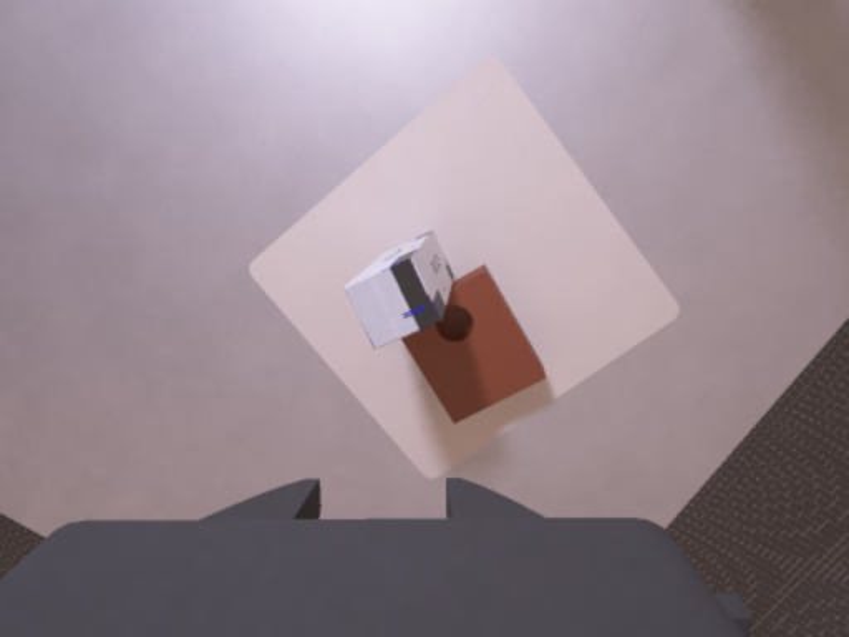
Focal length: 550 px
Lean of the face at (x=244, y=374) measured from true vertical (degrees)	90
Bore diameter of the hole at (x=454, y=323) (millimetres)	30
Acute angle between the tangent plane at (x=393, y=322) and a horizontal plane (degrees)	0
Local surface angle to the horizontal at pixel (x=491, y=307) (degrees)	1
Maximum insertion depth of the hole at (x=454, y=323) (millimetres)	22
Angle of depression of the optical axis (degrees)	74
